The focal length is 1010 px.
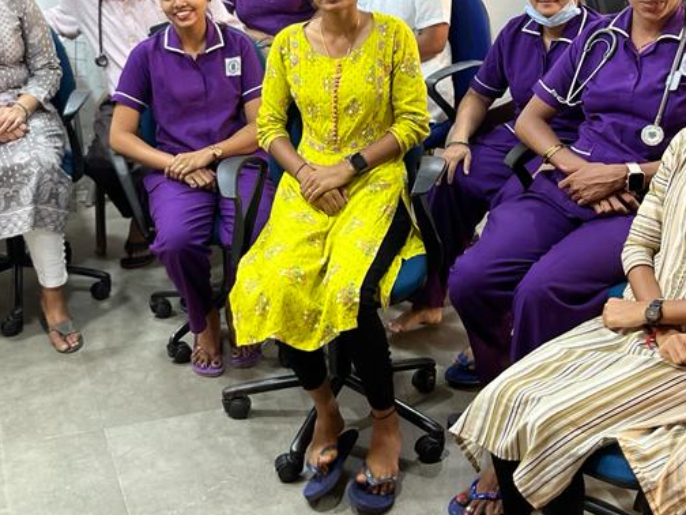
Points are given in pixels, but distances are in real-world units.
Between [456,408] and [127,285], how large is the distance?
4.44 ft

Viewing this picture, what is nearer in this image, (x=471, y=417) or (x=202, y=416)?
(x=471, y=417)

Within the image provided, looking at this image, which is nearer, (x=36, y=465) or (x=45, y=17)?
(x=36, y=465)

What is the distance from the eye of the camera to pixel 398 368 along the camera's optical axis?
2821 millimetres

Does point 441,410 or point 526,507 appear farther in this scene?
point 441,410

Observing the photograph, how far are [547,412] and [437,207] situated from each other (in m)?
1.20

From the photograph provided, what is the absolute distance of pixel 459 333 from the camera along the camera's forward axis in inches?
127

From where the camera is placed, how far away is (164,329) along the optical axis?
329 cm

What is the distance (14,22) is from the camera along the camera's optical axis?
10.5 ft

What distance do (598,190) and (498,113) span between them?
668 millimetres

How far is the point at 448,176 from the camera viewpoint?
2822mm

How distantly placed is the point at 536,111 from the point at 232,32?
38.5 inches

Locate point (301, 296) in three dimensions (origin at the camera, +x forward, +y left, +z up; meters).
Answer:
(2.36, 0.10, -0.09)

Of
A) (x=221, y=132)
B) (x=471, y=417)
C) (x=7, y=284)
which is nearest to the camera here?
(x=471, y=417)

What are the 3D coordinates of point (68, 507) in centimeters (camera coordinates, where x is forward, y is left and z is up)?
(243, 65, -59)

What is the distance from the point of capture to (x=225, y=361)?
3.06 m

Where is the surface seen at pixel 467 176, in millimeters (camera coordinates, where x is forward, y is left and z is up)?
(2942, -357, 236)

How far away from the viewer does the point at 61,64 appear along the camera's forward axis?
3379mm

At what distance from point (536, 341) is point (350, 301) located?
422mm

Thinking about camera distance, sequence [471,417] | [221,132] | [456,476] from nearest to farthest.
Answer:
[471,417] < [456,476] < [221,132]

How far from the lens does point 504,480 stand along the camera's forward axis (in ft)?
6.73

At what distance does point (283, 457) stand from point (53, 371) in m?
0.89

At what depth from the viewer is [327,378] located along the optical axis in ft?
8.20
